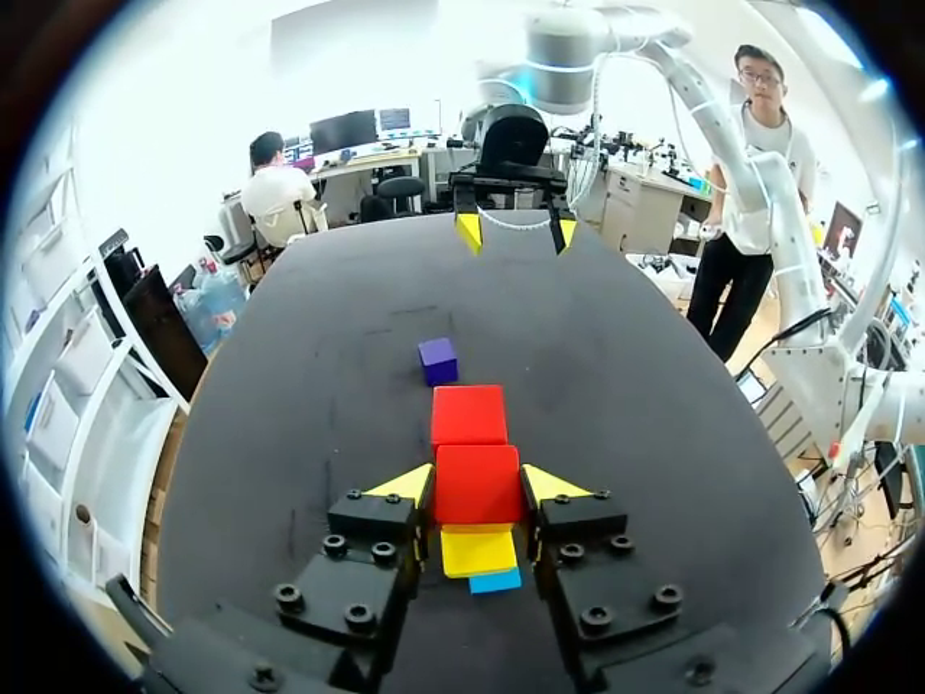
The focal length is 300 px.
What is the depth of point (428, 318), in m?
0.365
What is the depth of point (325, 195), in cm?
223.3
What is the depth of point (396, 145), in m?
2.127
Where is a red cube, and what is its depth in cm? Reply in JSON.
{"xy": [477, 485], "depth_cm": 9.7}
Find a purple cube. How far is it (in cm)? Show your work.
Pixel: (438, 357)
Edge pixels: (422, 365), (455, 358)
Apparent size = sqrt((455 - 422)**2 + (365 - 358)**2) = 34 px
True size ~ 3.1 cm
Distance from the camera = focal length * true size / apparent size = 300 * 3.1 / 34 = 27.4 cm
